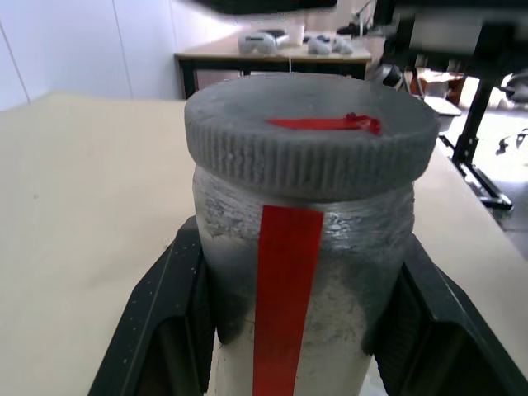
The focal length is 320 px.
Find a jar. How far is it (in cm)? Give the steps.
Location: (296, 281)
Endpoints: (200, 235), (409, 235)
Size in pixels = 409 − 200 = 209 px
Actual size ≈ 4.0 cm
Depth = focal length × actual size ÷ size in pixels = 320 × 4.0 ÷ 209 = 6.1 cm
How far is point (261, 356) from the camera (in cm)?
6.7
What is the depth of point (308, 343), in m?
0.063
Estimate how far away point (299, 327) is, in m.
0.061
